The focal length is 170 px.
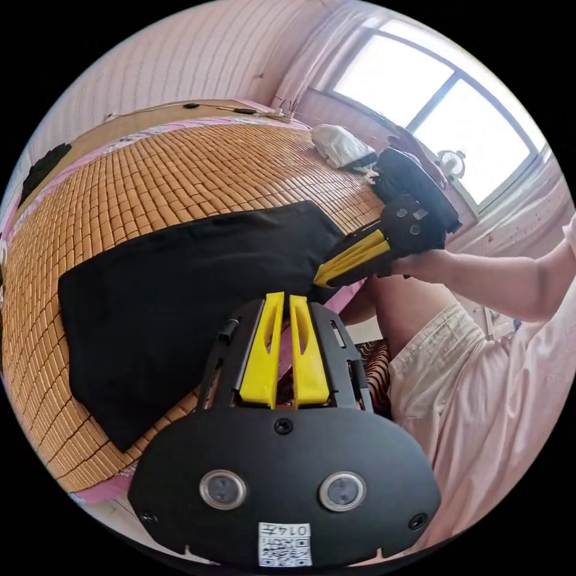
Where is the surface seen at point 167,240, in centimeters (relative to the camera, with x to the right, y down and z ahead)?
(-20.0, -8.7, 22.2)

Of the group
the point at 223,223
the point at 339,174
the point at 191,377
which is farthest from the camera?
the point at 339,174

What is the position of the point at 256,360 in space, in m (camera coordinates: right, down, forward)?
(-0.016, 0.031, 0.074)

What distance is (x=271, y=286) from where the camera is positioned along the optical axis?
25.8 cm

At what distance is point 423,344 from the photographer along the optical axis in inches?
9.27

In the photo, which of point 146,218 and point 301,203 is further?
point 301,203

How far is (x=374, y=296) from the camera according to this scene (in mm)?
448

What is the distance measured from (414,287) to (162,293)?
0.500 m

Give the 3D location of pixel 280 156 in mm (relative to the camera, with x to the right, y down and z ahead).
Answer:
(-38, -515, 508)

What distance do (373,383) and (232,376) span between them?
11.59 inches

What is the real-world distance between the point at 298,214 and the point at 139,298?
0.342 m

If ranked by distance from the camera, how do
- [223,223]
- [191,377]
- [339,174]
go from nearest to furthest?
1. [191,377]
2. [223,223]
3. [339,174]

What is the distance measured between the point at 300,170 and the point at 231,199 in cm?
32.7

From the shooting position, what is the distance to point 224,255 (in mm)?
250

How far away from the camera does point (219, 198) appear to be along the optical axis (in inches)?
12.18

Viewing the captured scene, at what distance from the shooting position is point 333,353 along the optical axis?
78mm

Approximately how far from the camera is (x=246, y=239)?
0.912 ft

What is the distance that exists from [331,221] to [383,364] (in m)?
0.348

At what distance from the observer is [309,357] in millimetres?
77

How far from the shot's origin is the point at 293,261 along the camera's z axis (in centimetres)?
29.4

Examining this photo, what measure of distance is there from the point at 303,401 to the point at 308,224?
353mm

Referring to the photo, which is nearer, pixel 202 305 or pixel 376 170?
pixel 202 305

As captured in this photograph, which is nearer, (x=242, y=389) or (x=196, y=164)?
(x=242, y=389)
